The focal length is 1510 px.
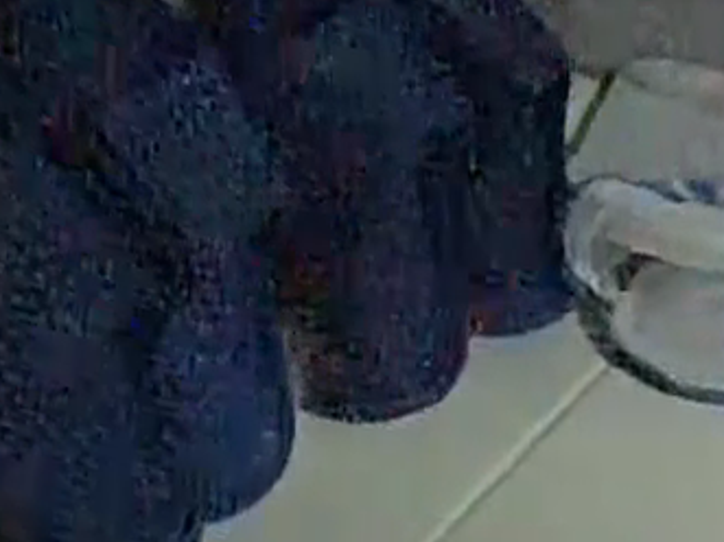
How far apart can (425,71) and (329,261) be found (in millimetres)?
111

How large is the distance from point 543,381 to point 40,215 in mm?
294

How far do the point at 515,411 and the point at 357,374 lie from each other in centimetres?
8.9

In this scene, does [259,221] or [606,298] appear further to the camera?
[606,298]

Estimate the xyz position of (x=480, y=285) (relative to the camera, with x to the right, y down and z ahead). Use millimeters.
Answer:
(65, 8, 831)

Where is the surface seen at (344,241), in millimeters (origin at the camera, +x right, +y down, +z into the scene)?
(-9, -16, 793)

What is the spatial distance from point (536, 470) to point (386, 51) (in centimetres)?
23.1

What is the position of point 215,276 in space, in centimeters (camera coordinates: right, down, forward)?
(-7.2, 0.2, 74.8)

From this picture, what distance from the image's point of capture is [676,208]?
84.4 cm

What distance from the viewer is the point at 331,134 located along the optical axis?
773mm

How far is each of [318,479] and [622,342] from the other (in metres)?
0.18

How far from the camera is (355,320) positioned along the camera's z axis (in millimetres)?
800

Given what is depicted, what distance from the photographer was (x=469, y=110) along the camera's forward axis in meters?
0.79

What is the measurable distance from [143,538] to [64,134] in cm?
19.4

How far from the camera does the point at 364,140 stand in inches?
30.66

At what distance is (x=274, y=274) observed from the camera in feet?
2.53

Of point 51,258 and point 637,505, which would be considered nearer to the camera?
point 51,258

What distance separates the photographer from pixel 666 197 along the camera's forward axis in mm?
843

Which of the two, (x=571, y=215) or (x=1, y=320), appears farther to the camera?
(x=571, y=215)

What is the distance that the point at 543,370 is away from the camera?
829 millimetres

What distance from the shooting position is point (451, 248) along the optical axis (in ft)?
2.72
